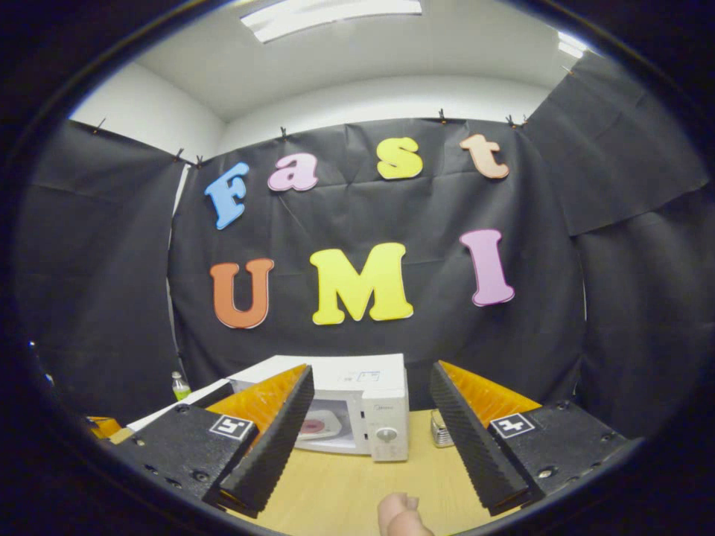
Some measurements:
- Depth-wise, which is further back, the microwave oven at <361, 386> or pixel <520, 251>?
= pixel <520, 251>
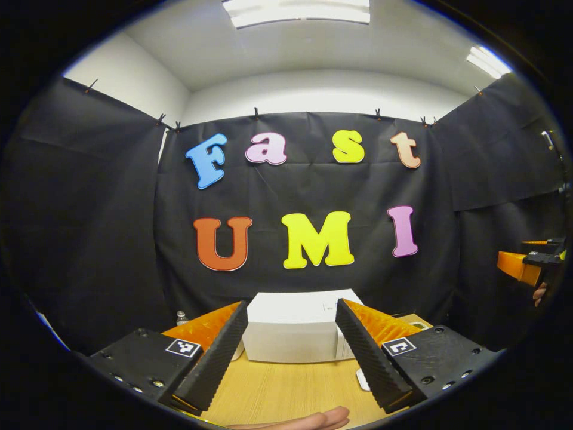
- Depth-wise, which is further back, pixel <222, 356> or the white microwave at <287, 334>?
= white microwave at <287, 334>
